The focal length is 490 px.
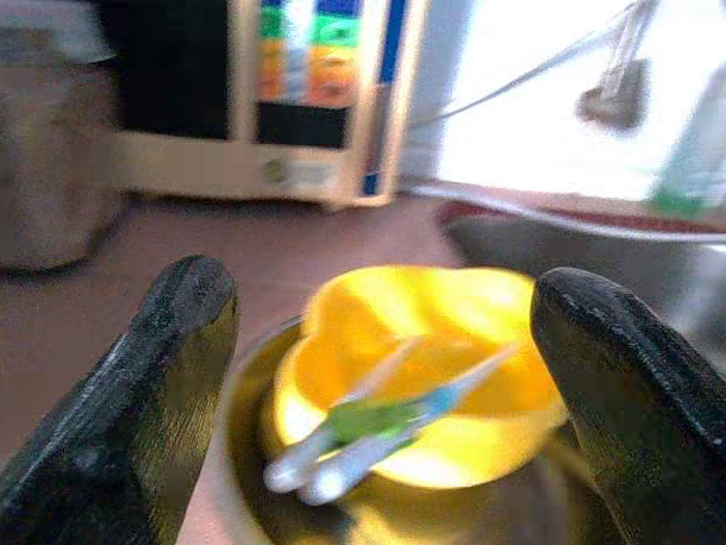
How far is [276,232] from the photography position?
0.36 m

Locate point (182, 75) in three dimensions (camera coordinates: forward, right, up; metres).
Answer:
(0.311, -0.117, 0.127)

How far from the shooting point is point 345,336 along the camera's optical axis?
22.4 centimetres

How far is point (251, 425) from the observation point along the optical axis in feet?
0.57

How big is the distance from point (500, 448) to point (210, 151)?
0.28 metres

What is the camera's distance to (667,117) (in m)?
0.57

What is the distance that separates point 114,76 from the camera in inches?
11.97

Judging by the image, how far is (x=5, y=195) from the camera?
23.4cm

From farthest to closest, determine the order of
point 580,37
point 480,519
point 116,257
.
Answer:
point 580,37 → point 116,257 → point 480,519

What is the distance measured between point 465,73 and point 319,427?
46.0 cm

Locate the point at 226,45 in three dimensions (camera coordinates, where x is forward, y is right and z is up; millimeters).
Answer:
(307, -87, 145)

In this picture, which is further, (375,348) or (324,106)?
(324,106)

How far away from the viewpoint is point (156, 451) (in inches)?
2.53

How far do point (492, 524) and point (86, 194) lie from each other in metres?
0.26

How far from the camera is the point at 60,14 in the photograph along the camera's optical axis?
239 millimetres

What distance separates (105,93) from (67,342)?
0.471 ft

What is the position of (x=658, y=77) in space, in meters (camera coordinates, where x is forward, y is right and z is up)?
(0.541, 0.332, 0.219)

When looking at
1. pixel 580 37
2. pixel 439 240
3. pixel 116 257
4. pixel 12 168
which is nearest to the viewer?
pixel 12 168

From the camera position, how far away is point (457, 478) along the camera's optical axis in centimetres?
15.6

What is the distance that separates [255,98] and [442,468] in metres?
0.27

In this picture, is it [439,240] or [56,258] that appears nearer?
[56,258]

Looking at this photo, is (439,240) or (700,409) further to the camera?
(439,240)

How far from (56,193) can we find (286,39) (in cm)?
16.8
